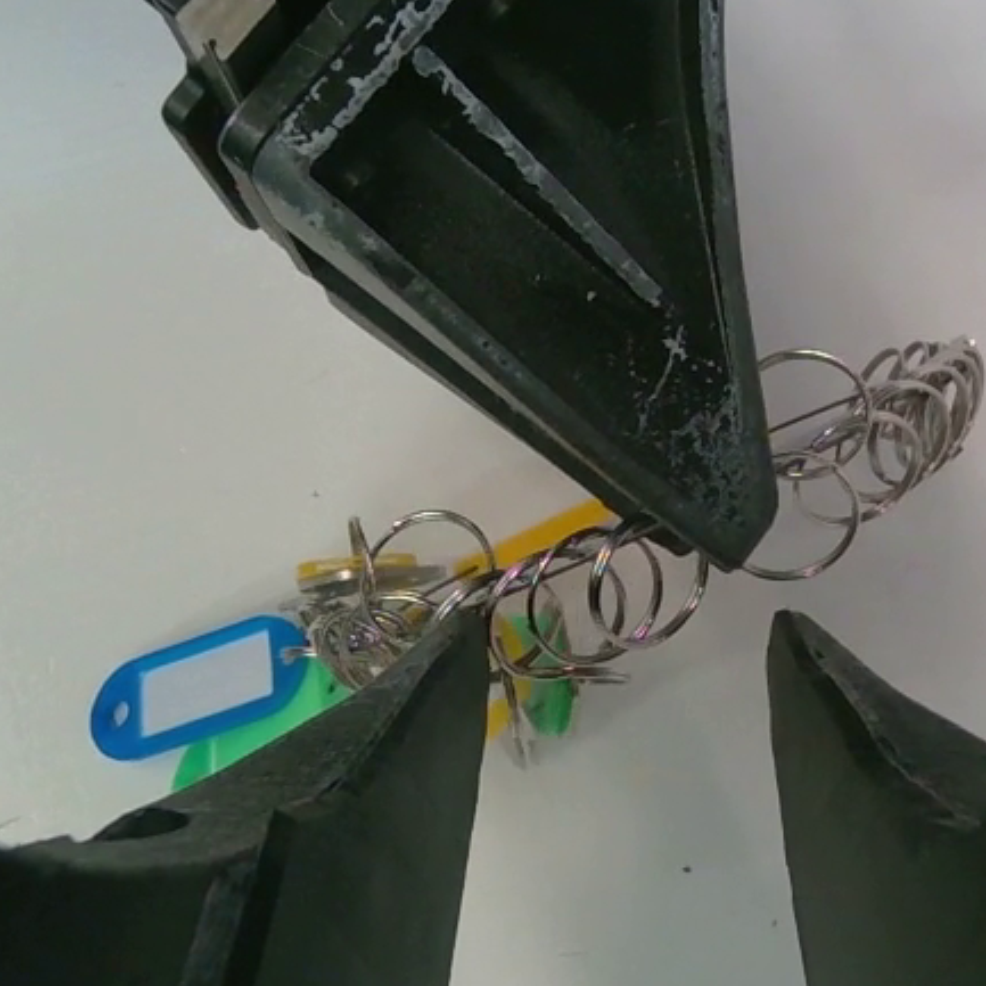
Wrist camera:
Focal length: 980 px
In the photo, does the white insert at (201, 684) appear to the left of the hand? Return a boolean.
true
